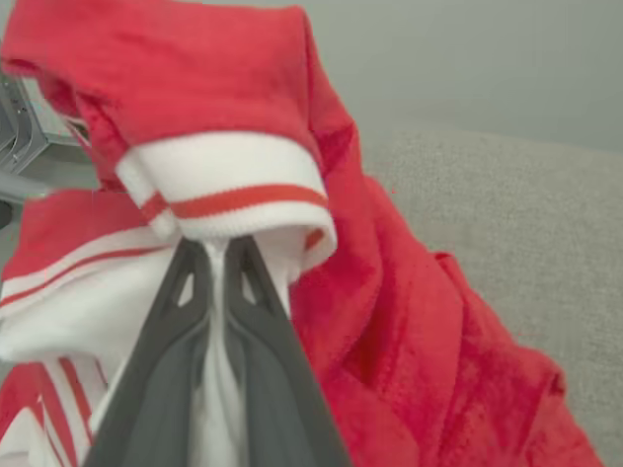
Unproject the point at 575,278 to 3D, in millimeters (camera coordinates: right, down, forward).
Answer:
(119, 21, 252)

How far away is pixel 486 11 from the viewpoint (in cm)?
53.8

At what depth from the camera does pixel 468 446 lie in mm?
146

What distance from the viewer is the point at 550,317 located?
235 mm

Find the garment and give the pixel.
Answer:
(202, 76)

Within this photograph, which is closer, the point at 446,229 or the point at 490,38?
the point at 446,229

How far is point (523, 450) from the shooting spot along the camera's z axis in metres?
0.147

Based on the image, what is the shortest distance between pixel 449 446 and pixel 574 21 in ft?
1.716

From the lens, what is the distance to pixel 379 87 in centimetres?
61.4

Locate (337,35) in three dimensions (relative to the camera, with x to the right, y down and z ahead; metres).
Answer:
(0.029, -0.233, 0.577)

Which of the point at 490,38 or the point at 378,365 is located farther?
the point at 490,38

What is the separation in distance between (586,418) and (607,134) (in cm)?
50.5

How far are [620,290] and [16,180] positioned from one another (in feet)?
2.440

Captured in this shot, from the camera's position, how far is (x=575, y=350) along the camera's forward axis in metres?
0.223

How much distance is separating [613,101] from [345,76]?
0.285 m

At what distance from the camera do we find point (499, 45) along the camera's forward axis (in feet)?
1.841

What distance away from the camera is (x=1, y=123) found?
28.37 inches

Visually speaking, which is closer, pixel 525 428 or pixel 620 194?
pixel 525 428
